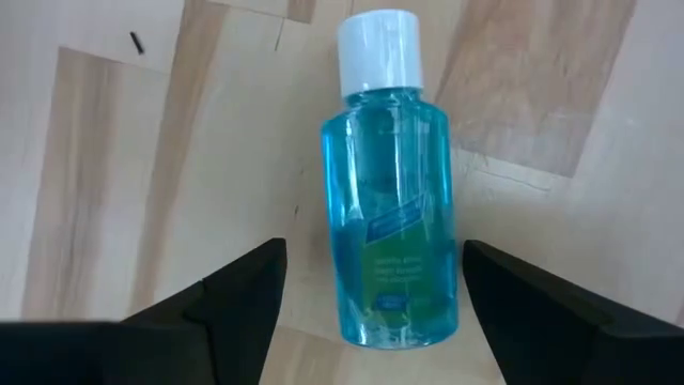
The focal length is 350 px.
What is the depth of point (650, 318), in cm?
6.1
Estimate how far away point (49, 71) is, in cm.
12.3
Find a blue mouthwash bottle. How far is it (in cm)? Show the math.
Pixel: (387, 215)
Edge pixels: (325, 183), (451, 176)
Size in the image = sqrt((451 - 325)**2 + (183 - 176)**2) = 126 px
Real size ~ 3.4 cm
Distance from the camera = focal length * real size / size in the image = 350 * 3.4 / 126 = 9.4 cm
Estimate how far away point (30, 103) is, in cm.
12.5
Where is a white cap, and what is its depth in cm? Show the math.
Pixel: (381, 54)
Edge pixels: (339, 55), (419, 49)
Size in the image = sqrt((419 - 339)**2 + (55 - 49)**2) = 80 px
Real size ~ 2.1 cm
Distance from the camera = focal length * real size / size in the image = 350 * 2.1 / 80 = 9.2 cm
